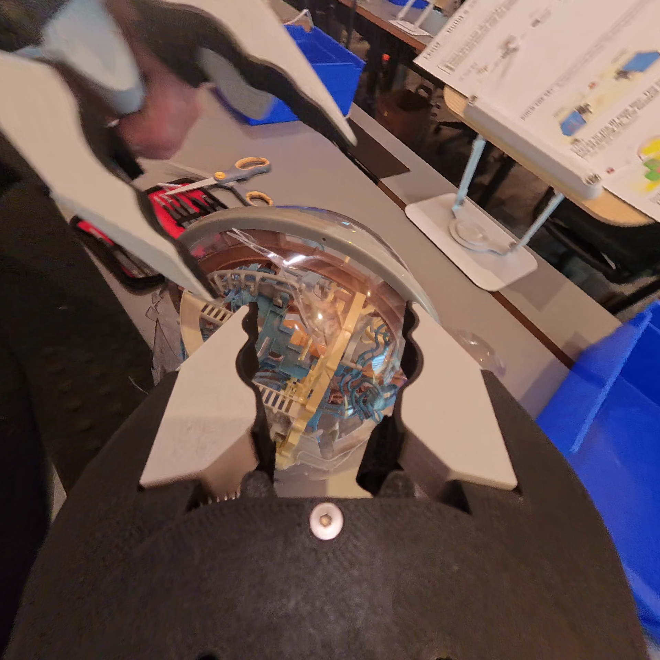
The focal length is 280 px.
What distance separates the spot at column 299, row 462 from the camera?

16.8 centimetres

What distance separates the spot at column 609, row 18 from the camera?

33.0 centimetres

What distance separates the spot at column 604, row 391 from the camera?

25.6 centimetres

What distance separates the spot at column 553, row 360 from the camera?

39.7 centimetres

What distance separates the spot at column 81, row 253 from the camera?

34.0 centimetres

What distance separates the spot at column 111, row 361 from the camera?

27.4 centimetres

